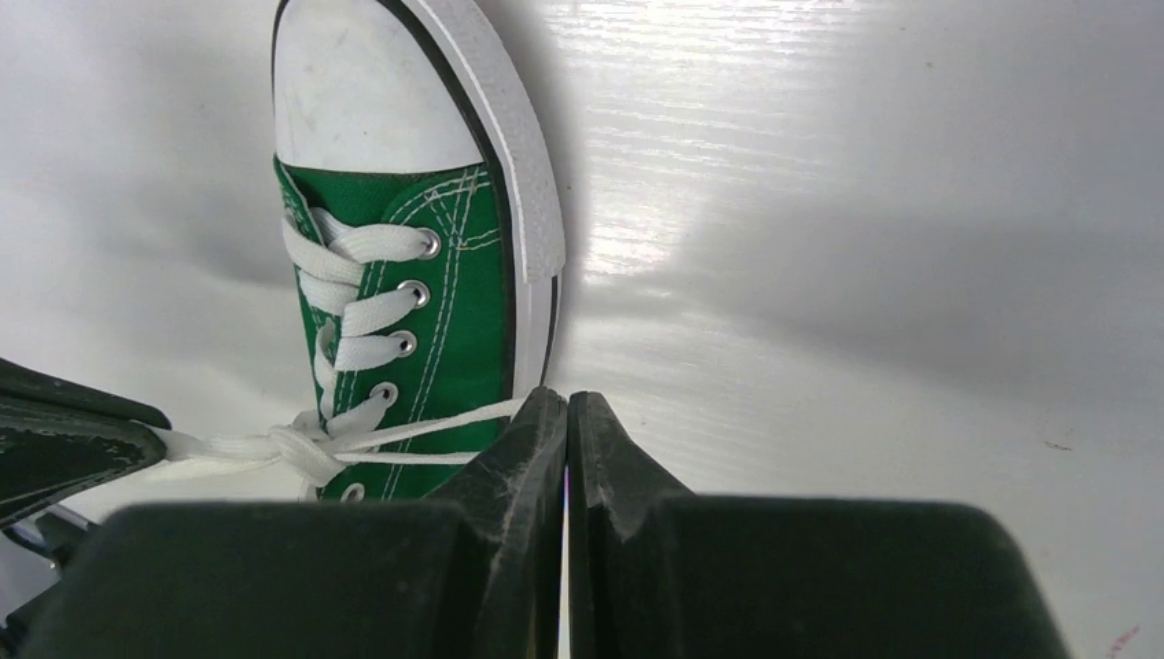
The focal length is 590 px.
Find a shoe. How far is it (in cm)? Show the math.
Pixel: (422, 223)
Endpoints: (290, 254), (561, 231)
Size in the image = sqrt((561 - 290)^2 + (254 - 231)^2) = 272 px
Actual size ≈ 8.3 cm
Distance = focal length * actual size / size in the image = 590 * 8.3 / 272 = 18.0 cm
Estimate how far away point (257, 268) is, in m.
0.267
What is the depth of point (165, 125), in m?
0.255
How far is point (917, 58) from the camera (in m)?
0.139
